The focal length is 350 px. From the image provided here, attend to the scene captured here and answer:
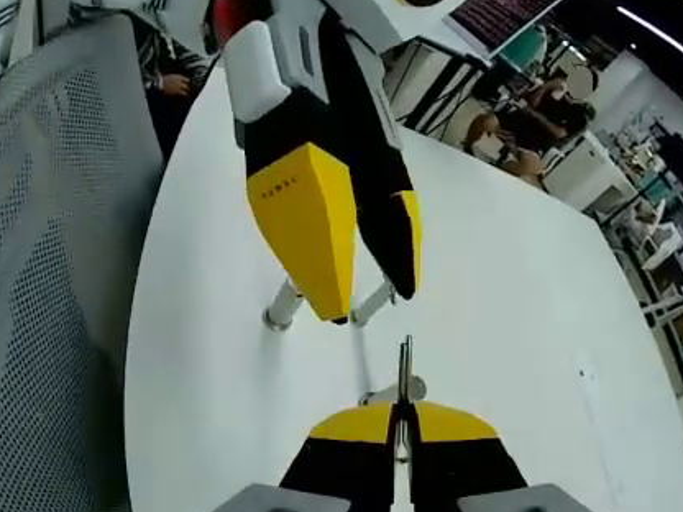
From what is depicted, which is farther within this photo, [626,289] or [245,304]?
[626,289]

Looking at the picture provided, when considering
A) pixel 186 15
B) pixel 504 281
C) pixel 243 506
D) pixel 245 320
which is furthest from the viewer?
pixel 504 281

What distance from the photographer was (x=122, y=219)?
0.266 meters

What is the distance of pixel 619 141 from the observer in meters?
3.862

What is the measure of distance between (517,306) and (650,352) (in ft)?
2.050

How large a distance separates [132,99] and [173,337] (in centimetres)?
21.0

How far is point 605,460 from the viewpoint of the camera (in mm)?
338

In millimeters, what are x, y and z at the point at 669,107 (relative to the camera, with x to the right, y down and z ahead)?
(5000, -2356, 3207)

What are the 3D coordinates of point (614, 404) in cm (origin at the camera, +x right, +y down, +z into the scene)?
(46.2, 26.6, 42.3)

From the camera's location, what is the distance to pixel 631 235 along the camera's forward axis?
2.917 m

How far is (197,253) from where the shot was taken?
28.4 centimetres

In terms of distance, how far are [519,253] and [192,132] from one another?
1.714 ft

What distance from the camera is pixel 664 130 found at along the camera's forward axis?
3349 mm

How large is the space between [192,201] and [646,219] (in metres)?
4.322

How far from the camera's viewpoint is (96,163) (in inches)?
8.68

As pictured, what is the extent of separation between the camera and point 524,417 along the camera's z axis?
0.330 metres

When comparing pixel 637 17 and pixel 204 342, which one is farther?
pixel 637 17
